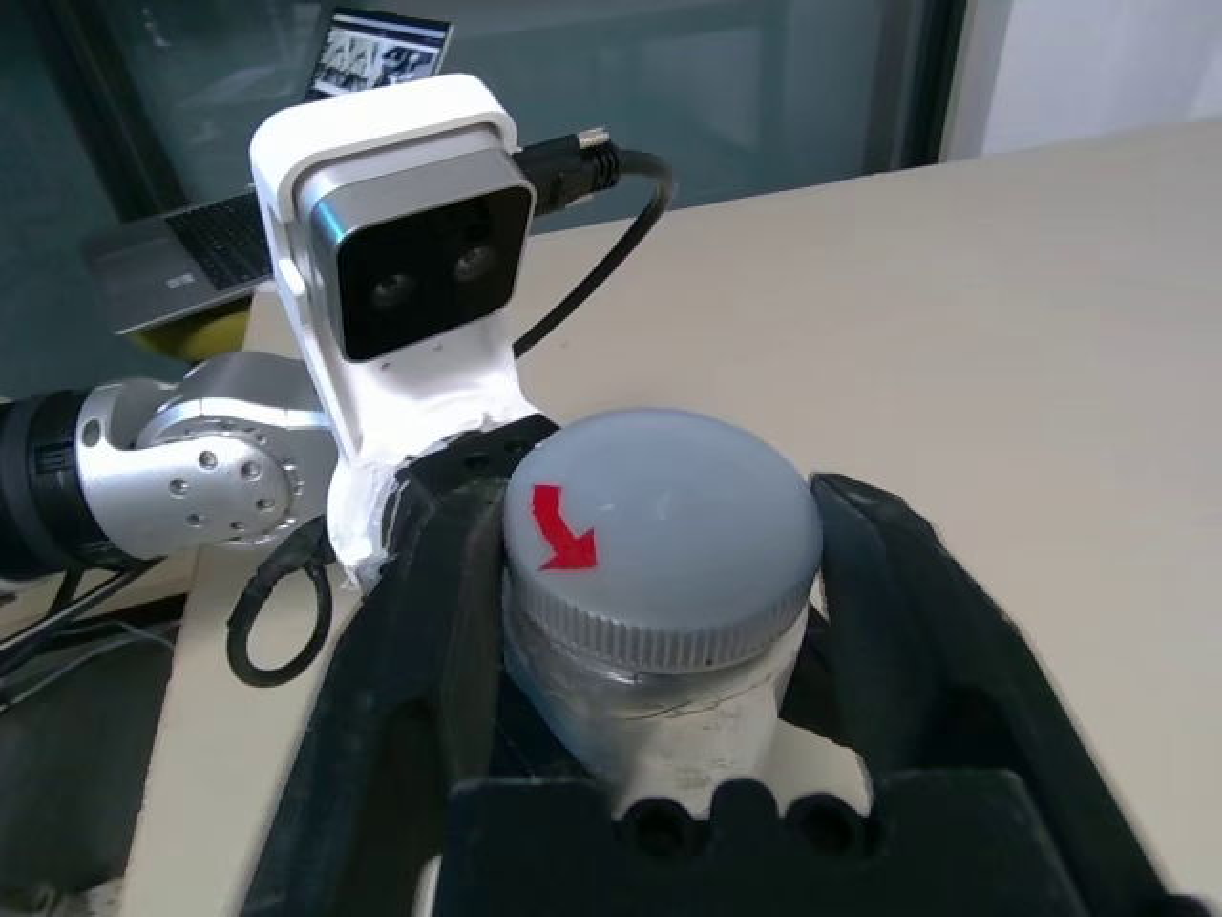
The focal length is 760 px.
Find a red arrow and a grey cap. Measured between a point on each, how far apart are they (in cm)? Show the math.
Red arrow: at (575, 553), depth ≈ 11.4 cm
Grey cap: at (663, 533), depth ≈ 11.7 cm
Offset across the image ≈ 1.4 cm
Depth offset = 11.7 - 11.4 = 0.3 cm
Straight-line distance = √(offset across the image² + depth offset²) = √(1.4² + 0.3²) = 1.4 cm
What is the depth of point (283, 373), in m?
0.258
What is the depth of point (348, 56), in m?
0.753
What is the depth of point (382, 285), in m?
0.165
